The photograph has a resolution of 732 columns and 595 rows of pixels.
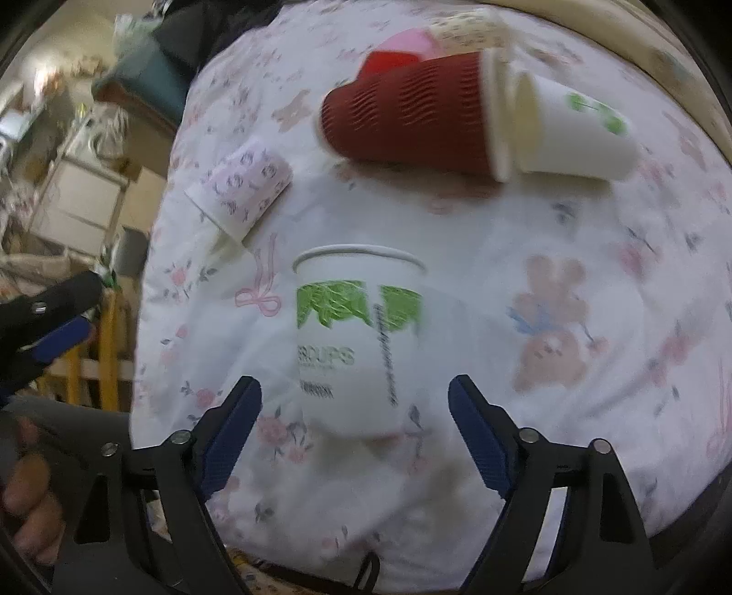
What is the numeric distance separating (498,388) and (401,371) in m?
0.059

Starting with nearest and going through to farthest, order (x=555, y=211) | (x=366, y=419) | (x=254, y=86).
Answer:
1. (x=366, y=419)
2. (x=555, y=211)
3. (x=254, y=86)

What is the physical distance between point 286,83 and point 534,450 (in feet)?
1.350

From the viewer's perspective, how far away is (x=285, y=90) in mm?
267

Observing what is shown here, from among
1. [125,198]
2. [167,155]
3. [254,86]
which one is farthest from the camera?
[125,198]

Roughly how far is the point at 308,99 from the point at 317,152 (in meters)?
0.098

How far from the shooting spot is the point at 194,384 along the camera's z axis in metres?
0.199

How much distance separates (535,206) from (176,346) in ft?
0.992

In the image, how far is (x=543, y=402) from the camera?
0.117m

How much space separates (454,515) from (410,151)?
206mm

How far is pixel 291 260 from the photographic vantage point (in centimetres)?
20.2

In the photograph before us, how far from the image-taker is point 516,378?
0.128 metres

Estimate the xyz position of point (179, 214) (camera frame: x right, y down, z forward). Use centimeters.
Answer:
(-20.0, -10.2, 26.6)

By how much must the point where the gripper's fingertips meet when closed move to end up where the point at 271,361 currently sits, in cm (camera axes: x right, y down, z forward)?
(-5.9, 0.3, 5.7)

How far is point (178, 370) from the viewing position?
207 mm

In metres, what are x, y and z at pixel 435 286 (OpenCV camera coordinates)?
(0.048, -0.011, 0.161)

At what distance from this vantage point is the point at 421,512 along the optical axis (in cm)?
11.9

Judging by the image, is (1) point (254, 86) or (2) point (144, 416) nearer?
(2) point (144, 416)

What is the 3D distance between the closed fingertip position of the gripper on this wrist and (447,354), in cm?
5.5

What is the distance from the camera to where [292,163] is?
0.227 metres

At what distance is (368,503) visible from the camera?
133 millimetres

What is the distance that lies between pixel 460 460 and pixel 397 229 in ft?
0.474

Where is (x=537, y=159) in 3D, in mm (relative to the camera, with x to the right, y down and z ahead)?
(104, -82, 119)

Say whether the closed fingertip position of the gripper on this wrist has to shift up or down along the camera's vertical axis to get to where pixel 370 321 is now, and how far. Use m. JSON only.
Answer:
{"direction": "up", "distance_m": 0.029}

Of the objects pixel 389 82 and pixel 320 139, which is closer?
pixel 389 82

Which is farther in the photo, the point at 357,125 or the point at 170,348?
the point at 170,348

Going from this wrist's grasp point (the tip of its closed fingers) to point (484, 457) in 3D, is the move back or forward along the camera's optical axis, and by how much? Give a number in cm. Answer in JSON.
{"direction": "back", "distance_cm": 5.3}
